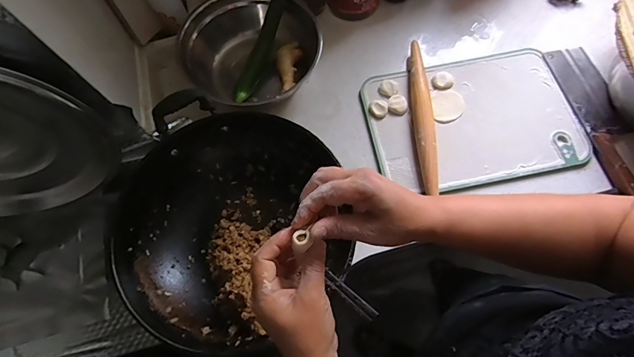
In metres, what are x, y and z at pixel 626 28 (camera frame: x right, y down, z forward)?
(0.508, -0.246, 0.567)

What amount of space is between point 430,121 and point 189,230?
46.1 cm

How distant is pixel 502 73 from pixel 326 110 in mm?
360

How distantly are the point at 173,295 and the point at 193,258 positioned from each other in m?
0.066

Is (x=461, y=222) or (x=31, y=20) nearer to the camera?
(x=461, y=222)

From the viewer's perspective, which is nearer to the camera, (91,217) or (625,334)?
(625,334)

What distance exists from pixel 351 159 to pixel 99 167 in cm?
42.8

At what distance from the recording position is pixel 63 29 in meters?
0.498

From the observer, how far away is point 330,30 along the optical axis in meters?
0.743

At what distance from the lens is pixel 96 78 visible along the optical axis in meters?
0.525

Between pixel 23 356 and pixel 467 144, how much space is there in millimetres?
820

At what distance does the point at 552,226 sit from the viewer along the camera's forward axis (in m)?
0.324

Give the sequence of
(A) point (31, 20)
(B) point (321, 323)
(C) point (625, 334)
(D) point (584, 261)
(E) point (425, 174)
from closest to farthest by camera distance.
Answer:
(C) point (625, 334), (B) point (321, 323), (D) point (584, 261), (A) point (31, 20), (E) point (425, 174)

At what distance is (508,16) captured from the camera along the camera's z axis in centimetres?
75.0

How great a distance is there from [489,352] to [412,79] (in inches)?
19.37

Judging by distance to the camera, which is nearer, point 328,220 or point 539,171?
point 328,220

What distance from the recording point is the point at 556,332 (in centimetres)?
24.6

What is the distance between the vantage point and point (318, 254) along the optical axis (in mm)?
336

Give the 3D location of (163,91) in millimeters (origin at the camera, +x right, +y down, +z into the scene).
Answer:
(-309, -174, 725)

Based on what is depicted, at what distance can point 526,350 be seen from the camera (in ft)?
0.840

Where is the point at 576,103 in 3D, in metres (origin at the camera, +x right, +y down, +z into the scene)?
(0.491, -0.142, 0.654)

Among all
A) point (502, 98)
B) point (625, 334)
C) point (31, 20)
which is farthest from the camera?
point (502, 98)

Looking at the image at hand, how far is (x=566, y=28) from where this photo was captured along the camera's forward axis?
73.2cm
